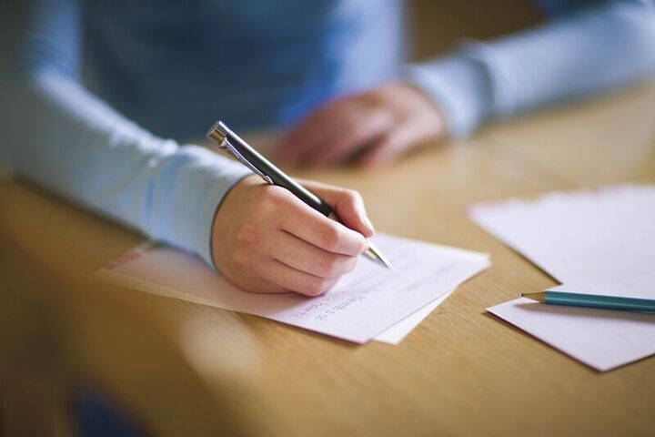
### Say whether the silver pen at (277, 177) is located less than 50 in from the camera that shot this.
Yep.

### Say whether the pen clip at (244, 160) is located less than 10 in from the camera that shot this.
Nope.

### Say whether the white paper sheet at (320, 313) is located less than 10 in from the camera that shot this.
Nope.

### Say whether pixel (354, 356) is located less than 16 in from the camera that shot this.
Nope.

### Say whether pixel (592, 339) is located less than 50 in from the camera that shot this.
Yep.

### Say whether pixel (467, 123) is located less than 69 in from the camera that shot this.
Yep.

